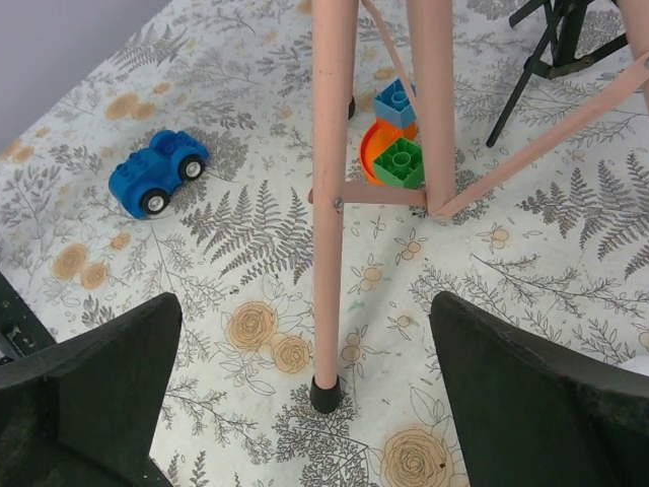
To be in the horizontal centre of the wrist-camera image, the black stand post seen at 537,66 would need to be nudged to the left.
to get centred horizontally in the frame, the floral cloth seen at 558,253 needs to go left.
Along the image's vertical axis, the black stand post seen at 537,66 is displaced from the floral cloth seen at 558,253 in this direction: up.
